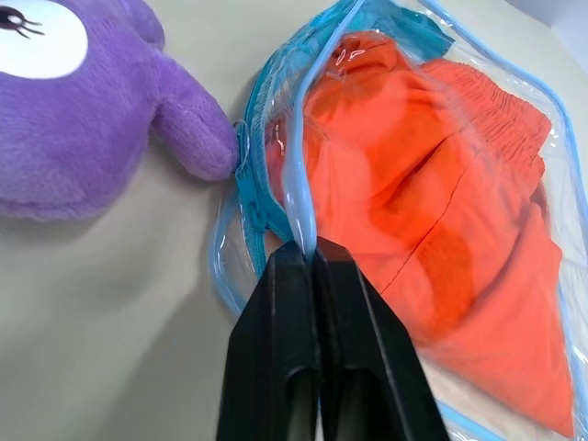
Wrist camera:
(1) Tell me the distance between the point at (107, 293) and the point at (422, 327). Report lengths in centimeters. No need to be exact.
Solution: ~11 cm
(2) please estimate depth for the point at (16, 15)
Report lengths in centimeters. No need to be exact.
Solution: ~10 cm
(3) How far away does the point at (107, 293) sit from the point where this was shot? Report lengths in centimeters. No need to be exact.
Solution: ~11 cm
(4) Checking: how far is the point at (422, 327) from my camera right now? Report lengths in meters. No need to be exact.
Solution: ~0.13 m
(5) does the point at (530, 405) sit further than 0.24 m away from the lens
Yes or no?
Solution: No
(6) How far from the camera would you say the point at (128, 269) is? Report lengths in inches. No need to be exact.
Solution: ~4 in
